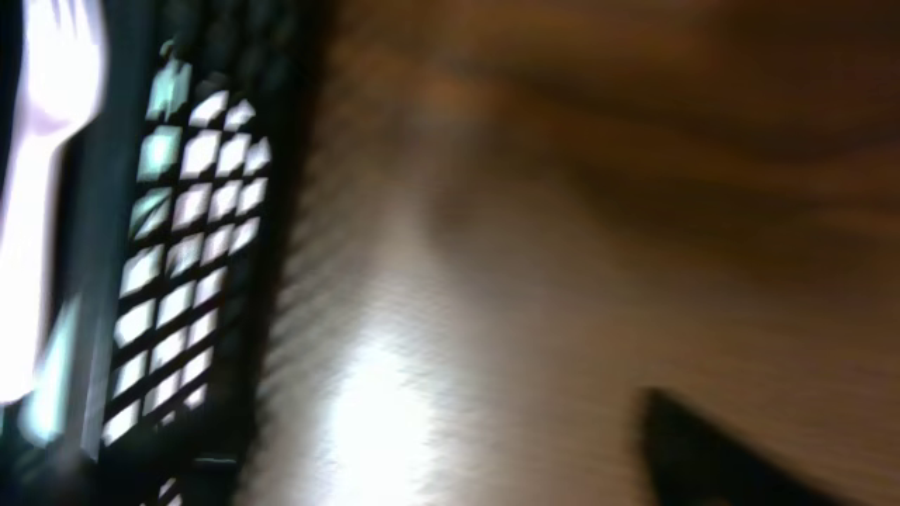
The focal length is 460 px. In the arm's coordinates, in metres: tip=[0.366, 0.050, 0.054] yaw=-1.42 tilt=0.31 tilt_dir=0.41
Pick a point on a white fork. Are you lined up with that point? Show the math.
White fork: at (63, 54)
Where the gripper would land: (462, 325)
Error right in the image ≈ -0.137 m
Error up in the image ≈ 0.094 m
Image right, in the arm's axes = (cos(yaw), sin(yaw)) = (cos(-1.42), sin(-1.42)) = (0.150, -0.989)
Image up, in the arm's axes = (-sin(yaw), cos(yaw)) = (0.989, 0.150)
Move = error right × image right + error up × image up = -0.137 × (0.150, -0.989) + 0.094 × (0.989, 0.150) = (0.072, 0.150) m
Goal = tip + move = (0.366, 0.050) + (0.072, 0.150) = (0.438, 0.200) m
Distance to move = √(0.072² + 0.150²) = 0.166 m
Lined up (within 0.02 m)? 0.166 ≥ 0.02, so no
